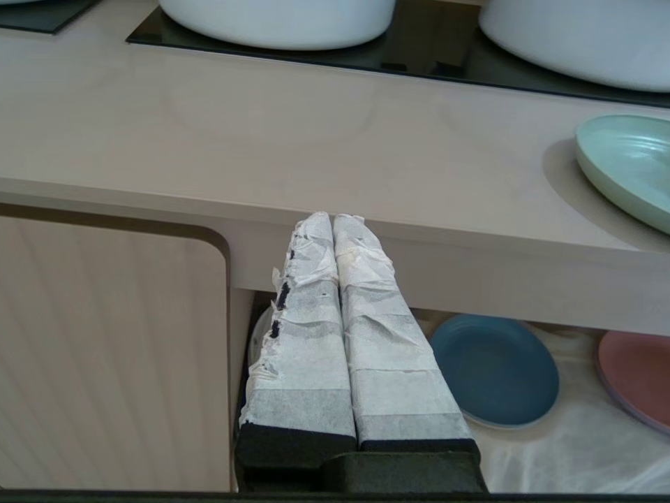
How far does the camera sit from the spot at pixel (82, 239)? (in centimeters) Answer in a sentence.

The estimated depth of the spot at pixel (82, 239) from the camera is 32.0 centimeters.

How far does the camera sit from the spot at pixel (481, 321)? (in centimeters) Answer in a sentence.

The estimated depth of the spot at pixel (481, 321) from the camera is 75.0 centimeters.

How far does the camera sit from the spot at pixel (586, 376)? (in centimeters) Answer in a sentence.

The estimated depth of the spot at pixel (586, 376) from the camera is 71.7 centimeters.

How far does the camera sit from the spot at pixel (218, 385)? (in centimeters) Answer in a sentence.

The estimated depth of the spot at pixel (218, 385) from the camera is 46.2 centimeters.

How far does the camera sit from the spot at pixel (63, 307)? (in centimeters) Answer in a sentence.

The estimated depth of the spot at pixel (63, 307) from the camera is 37.8 centimeters.

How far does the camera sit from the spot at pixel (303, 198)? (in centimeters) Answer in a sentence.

The estimated depth of the spot at pixel (303, 198) from the camera is 31.5 centimeters.

